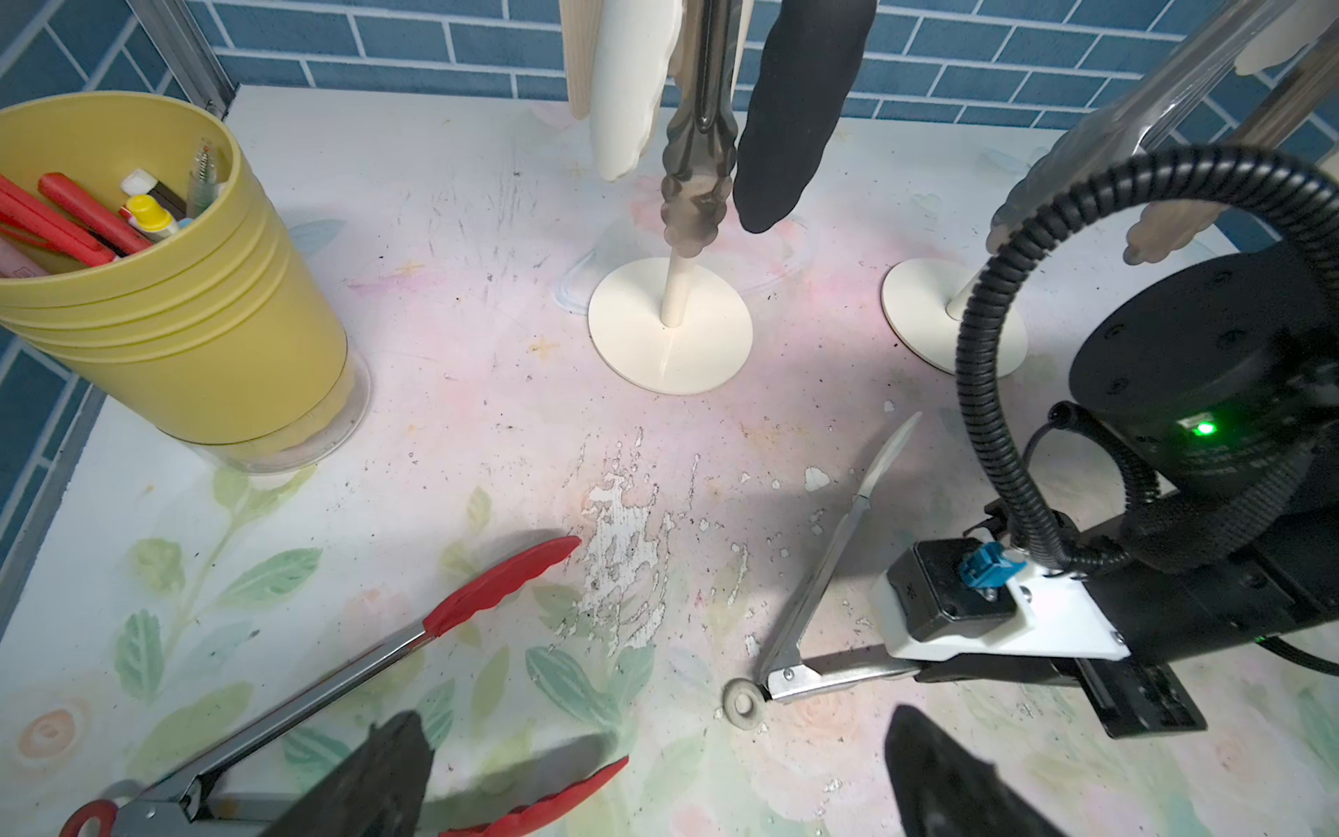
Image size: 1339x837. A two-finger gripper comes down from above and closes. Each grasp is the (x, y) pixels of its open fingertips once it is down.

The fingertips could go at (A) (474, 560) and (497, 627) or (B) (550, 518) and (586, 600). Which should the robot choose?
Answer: A

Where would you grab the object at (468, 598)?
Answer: [[468, 651], [472, 559]]

